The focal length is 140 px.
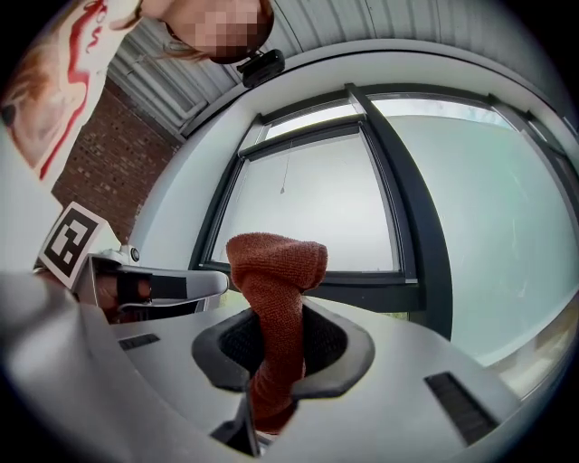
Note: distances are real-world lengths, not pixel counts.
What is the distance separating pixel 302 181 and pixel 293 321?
0.654 meters

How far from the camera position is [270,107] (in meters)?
1.180

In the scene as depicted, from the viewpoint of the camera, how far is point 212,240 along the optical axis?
0.660 metres

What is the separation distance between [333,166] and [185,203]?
2.536 feet

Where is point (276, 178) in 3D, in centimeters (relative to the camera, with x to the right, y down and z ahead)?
(-6.8, -28.3, 75.7)

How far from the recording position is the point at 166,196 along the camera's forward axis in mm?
514

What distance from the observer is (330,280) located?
1.188 feet

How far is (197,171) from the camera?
2.204ft

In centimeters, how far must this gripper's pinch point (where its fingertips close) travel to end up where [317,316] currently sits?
3.9

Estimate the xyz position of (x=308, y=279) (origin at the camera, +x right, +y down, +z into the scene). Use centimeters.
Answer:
(1.3, 3.4, 8.4)

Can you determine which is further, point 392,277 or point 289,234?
point 289,234

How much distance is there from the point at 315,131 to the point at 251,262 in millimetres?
852

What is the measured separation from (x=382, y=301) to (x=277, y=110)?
177.7 cm

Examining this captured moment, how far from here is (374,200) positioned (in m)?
0.465

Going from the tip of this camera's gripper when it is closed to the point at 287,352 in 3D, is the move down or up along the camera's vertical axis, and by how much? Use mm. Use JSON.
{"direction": "down", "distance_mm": 30}

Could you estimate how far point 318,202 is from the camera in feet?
1.864

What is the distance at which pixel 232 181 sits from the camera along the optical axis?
823 mm

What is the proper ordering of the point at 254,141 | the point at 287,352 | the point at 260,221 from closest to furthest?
the point at 287,352 → the point at 260,221 → the point at 254,141

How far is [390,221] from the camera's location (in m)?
0.384

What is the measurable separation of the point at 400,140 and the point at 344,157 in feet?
0.893

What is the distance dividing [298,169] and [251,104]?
1.174 metres

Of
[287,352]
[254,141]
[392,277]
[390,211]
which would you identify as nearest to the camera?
[287,352]

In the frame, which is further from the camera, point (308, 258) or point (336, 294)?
point (336, 294)

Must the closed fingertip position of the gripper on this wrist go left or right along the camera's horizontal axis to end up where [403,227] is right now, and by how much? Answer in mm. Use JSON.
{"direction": "right", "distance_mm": 337}

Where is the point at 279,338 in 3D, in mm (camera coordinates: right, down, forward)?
(-6, 72, 75)

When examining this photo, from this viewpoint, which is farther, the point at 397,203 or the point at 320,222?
the point at 320,222

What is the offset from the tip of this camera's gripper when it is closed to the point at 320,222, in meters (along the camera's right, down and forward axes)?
(0.133, -0.072, 0.416)
